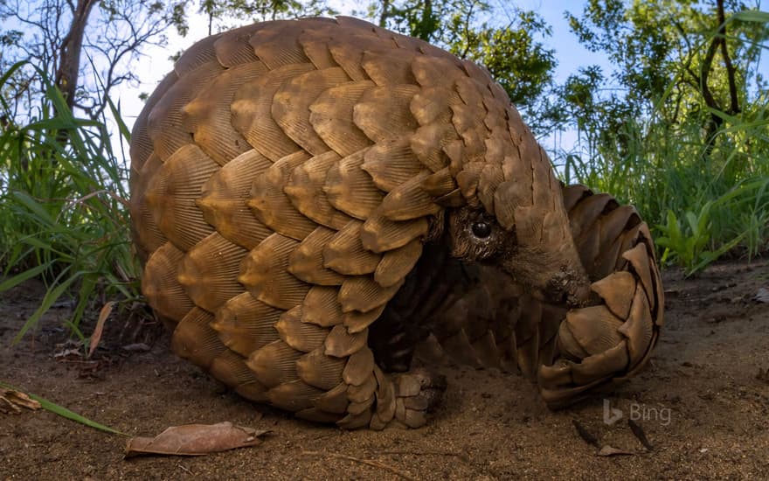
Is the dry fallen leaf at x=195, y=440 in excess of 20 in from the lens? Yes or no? yes
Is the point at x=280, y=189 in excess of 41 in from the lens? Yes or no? no
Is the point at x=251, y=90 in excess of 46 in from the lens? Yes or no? no
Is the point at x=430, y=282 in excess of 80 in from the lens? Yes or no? no
